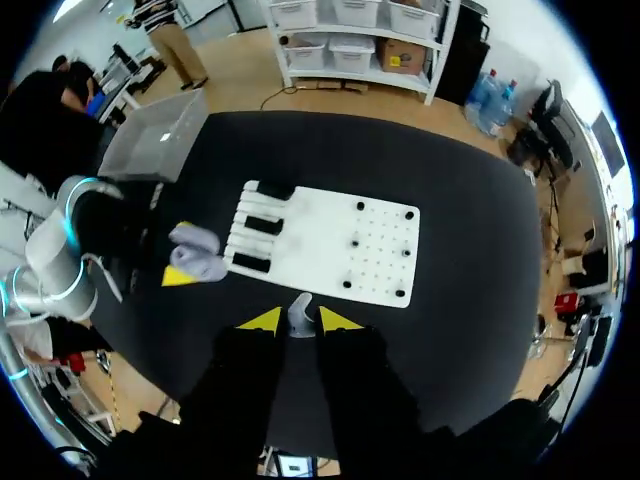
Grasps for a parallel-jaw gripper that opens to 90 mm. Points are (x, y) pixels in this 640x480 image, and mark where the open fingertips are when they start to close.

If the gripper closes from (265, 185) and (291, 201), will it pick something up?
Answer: No

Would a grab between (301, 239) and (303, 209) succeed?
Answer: No

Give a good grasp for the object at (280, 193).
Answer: [[274, 206], [283, 181]]

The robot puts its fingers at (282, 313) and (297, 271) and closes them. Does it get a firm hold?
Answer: No

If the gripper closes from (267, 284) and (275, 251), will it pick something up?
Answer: Yes

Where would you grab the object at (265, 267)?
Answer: [[252, 276], [258, 250]]

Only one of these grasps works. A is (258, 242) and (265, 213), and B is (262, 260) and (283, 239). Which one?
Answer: A

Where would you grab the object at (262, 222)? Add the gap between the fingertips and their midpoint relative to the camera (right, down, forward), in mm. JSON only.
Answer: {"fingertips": [[265, 241], [271, 216]], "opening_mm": 41, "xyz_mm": [-61, -7, 324]}

